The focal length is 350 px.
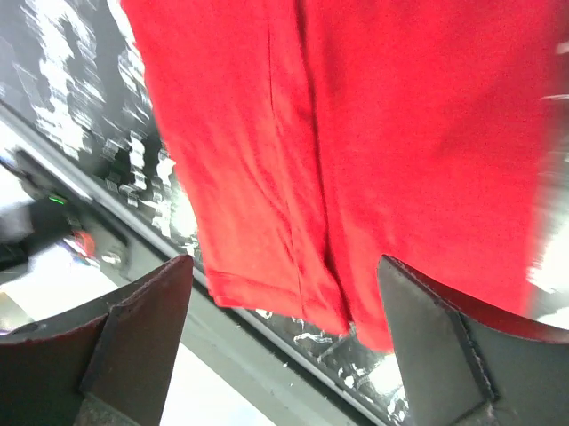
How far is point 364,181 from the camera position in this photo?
206mm

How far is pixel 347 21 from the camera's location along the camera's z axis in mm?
166

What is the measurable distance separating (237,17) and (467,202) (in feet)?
0.530

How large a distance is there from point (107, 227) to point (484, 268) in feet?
1.220

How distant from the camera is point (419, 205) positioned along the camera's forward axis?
0.646ft

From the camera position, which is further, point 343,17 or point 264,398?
point 264,398

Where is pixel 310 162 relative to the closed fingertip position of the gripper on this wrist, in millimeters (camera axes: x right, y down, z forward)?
(16, -53, 67)

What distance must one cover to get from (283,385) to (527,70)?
35.0cm

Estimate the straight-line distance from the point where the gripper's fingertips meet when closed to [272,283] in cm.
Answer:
15.5

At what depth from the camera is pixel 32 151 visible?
1.332 feet

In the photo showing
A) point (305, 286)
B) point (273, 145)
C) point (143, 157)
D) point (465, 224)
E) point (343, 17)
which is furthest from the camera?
point (143, 157)

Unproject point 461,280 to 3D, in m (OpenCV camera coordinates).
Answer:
(0.103, 0.038, 0.206)

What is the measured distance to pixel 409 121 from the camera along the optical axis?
176 mm

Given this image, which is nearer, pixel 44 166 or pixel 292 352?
pixel 292 352

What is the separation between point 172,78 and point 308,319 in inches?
8.50

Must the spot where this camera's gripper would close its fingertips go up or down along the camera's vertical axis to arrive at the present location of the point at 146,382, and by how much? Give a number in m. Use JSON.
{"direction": "down", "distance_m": 0.029}

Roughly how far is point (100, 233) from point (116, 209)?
5.1 centimetres

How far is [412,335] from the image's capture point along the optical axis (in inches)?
4.32

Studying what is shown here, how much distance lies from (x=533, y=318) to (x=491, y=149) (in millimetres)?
107

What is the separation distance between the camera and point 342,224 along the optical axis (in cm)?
23.0

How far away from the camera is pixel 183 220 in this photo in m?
0.322

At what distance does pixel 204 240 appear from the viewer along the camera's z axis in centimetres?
31.2

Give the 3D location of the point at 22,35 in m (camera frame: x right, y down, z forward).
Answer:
(-0.237, -0.162, 0.308)

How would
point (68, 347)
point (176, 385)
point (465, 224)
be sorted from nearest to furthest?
point (68, 347) → point (465, 224) → point (176, 385)

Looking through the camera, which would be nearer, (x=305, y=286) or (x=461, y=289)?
(x=461, y=289)

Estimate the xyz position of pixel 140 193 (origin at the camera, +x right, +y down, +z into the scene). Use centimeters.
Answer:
(-14.2, -2.3, 33.5)

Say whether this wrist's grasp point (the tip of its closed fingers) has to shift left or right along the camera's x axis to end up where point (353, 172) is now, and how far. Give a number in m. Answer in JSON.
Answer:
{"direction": "right", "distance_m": 0.041}
